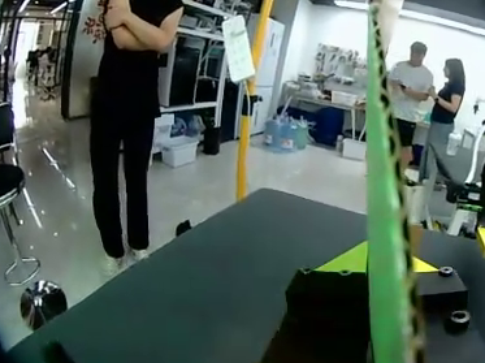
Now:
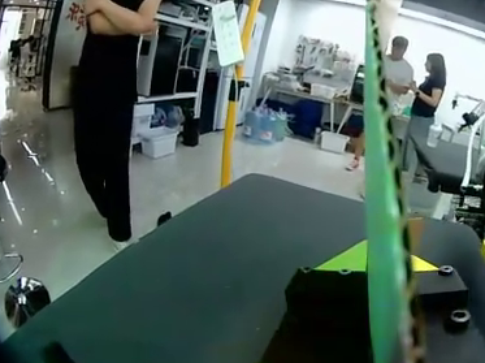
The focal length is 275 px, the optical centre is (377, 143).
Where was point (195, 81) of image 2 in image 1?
[215, 90]
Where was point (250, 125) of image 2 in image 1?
[270, 134]
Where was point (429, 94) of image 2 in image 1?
[449, 100]
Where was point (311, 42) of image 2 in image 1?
[330, 49]
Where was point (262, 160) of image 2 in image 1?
[284, 168]
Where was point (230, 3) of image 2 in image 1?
[241, 17]
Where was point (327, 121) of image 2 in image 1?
[348, 128]
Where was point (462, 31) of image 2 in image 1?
[481, 35]
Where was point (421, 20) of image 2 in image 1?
[440, 24]
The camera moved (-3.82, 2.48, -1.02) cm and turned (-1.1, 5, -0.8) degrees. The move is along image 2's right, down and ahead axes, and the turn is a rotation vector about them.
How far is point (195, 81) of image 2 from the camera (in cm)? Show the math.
Same point in image 1: (215, 90)
Lens distortion: too large to triangulate
Estimated depth ≈ 290.3 cm
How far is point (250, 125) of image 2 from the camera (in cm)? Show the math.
Same point in image 1: (270, 134)
Lens distortion: too large to triangulate
Estimated depth ≈ 349.2 cm
